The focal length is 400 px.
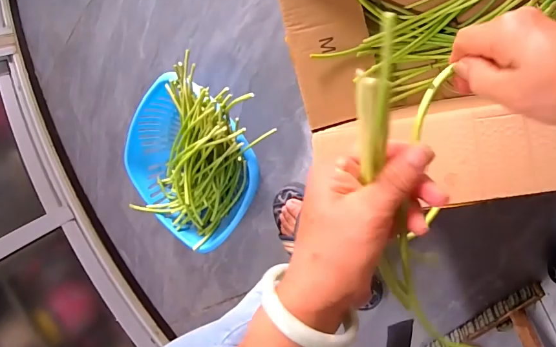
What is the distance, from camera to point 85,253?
3.243 feet

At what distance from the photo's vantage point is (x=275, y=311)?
246mm

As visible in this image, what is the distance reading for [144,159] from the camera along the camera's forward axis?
0.788m

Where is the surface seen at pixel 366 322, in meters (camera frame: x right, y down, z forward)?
(0.167, 0.305, 0.753)

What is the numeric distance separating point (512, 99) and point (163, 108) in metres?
0.672

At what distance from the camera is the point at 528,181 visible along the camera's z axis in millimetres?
387

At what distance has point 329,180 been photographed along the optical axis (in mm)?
252

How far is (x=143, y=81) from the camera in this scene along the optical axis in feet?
2.718

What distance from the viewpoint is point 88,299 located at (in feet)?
3.141

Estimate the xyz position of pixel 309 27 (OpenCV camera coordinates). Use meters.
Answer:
(0.037, -0.199, 0.519)

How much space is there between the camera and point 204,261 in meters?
0.909

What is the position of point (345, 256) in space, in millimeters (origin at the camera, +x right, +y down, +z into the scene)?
(39, 50, 234)

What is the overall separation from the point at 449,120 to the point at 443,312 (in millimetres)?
386

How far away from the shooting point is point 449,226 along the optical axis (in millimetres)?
593
